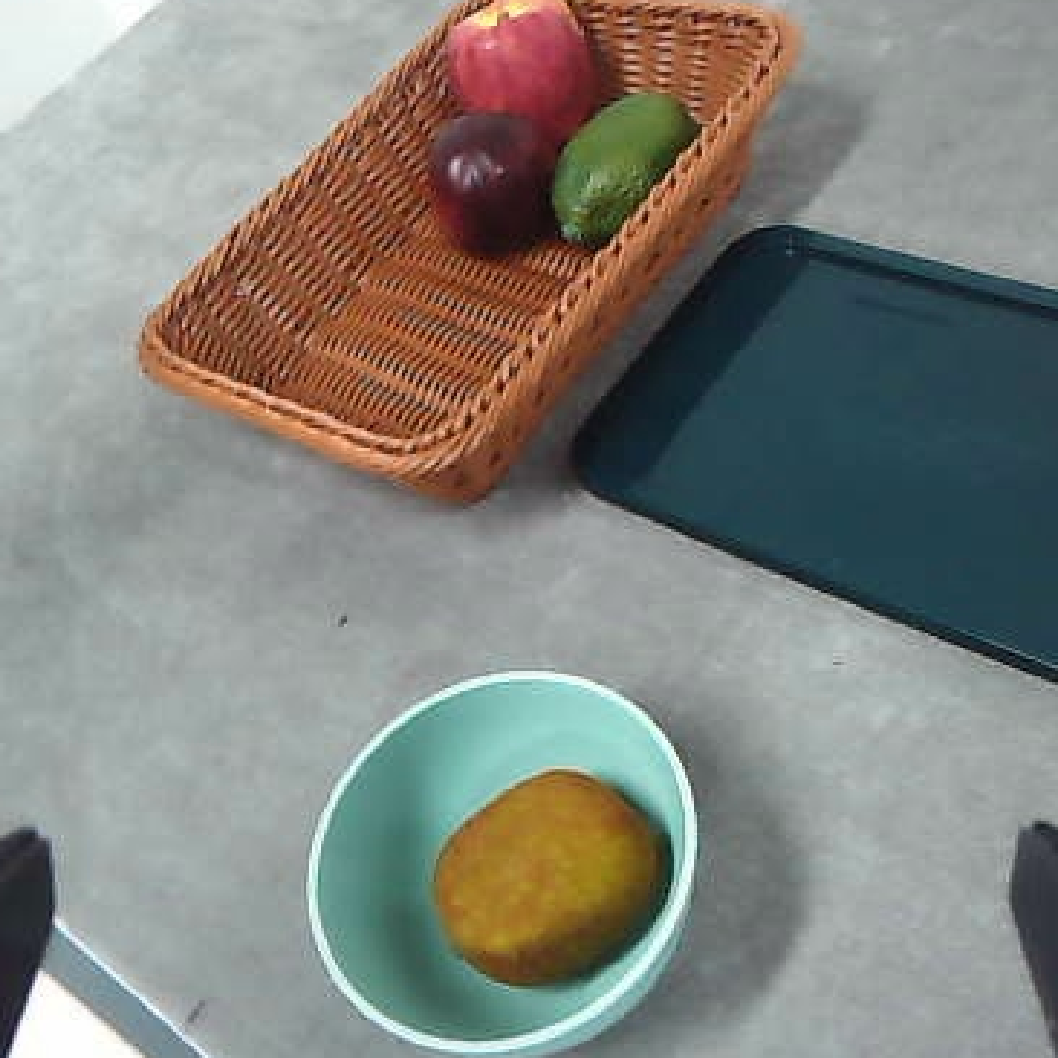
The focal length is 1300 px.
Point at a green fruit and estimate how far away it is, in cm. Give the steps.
Location: (628, 145)
Edge pixels: (558, 225), (669, 98)
Span in the image = √((669 − 558)² + (225 − 98)²) = 169 px
Physical span ≈ 7.3 cm
Distance from the camera = focal length × physical span ÷ span in the image = 1300 × 7.3 ÷ 169 = 56.2 cm
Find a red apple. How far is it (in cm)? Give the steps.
Location: (518, 59)
Edge pixels: (466, 108), (582, 38)
Span in the image = √((582 − 466)² + (108 − 38)²) = 135 px
Physical span ≈ 6.3 cm
Distance from the camera = focal length × physical span ÷ span in the image = 1300 × 6.3 ÷ 135 = 60.7 cm
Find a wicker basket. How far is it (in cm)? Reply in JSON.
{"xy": [330, 325], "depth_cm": 62.6}
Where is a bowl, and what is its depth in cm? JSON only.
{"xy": [498, 729], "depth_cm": 43.4}
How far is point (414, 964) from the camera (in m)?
0.407
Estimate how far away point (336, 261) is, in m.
0.630
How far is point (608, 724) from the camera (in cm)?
42.1
